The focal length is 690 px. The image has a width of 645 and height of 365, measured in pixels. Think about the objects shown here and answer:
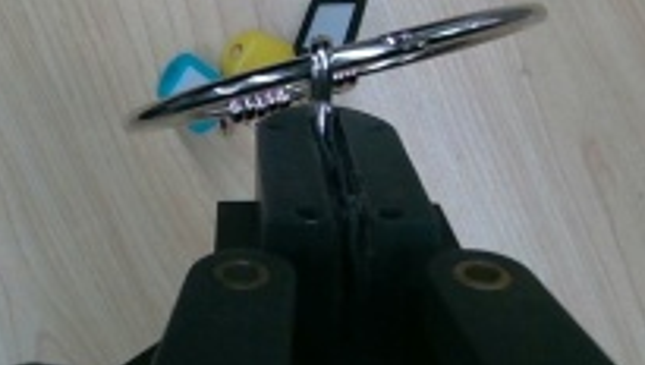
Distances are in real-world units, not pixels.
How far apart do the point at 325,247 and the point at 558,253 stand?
0.698ft

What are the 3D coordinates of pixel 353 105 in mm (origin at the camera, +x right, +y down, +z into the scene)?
(12, -30, 266)

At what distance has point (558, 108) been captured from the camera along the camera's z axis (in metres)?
0.272

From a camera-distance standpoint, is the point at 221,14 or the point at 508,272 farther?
the point at 221,14

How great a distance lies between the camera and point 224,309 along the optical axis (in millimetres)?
68

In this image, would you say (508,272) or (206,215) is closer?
(508,272)

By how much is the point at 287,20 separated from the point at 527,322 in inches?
8.32

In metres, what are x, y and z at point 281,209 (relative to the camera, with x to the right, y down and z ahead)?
(-0.005, 0.003, 0.084)

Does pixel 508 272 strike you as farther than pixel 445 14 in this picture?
No

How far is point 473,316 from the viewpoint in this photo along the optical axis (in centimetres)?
6.8

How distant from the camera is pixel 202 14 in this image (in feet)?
0.850

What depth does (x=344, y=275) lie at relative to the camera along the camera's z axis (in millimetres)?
85

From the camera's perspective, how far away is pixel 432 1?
0.266 meters

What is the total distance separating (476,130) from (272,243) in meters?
0.201

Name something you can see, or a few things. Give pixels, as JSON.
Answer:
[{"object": "metal key ring", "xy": [445, 33]}]

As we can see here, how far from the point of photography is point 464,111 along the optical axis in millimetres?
269

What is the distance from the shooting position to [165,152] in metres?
0.260

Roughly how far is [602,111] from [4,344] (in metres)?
0.248
